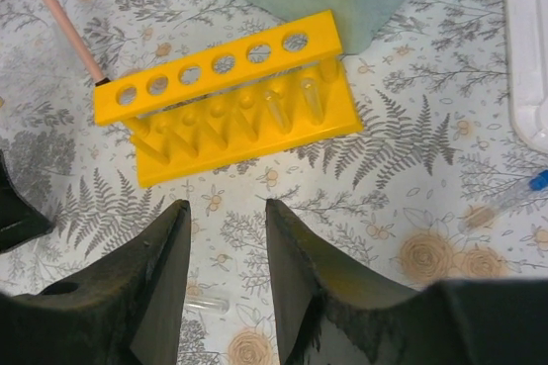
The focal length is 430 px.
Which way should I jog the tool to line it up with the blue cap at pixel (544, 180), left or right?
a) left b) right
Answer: b
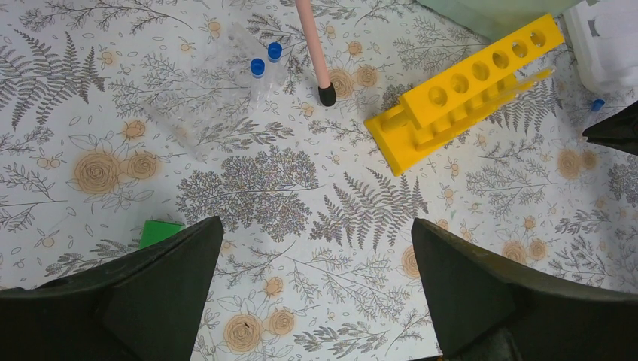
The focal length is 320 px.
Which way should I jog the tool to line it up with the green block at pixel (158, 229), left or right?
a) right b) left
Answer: b
